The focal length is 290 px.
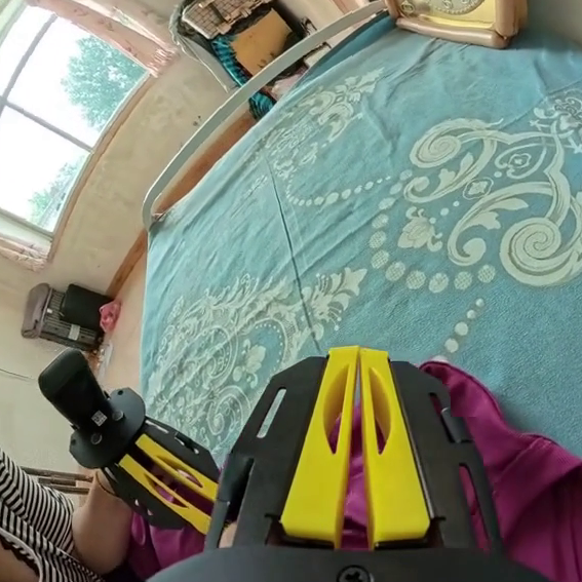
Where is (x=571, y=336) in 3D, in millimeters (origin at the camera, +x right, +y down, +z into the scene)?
(218, 23, 154)

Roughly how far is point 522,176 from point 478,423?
0.870 ft

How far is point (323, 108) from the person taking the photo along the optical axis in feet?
1.947

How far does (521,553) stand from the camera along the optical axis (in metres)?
0.099

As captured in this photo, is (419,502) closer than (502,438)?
Yes

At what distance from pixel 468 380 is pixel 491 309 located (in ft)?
0.238

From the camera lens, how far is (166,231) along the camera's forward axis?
887 mm

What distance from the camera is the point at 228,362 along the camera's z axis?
0.424m

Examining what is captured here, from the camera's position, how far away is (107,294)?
4.102 metres

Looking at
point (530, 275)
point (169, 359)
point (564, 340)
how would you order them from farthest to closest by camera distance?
point (169, 359)
point (530, 275)
point (564, 340)

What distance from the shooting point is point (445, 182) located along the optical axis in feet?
0.991

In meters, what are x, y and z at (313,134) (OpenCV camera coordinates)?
(0.032, -0.321, 0.560)

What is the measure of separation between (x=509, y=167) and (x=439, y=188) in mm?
86

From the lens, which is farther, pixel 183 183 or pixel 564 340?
pixel 183 183

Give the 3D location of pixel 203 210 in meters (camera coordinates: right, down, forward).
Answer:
(-0.231, -0.213, 0.750)

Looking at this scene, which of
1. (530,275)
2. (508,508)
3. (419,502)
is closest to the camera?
(419,502)

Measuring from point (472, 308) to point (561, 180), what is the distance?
0.178 metres

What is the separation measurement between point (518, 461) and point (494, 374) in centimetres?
7.9

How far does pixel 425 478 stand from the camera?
0.055 m

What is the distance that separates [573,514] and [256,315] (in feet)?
1.403

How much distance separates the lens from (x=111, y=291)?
4099 millimetres

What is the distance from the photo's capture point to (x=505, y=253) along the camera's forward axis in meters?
0.222

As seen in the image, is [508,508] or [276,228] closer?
[508,508]
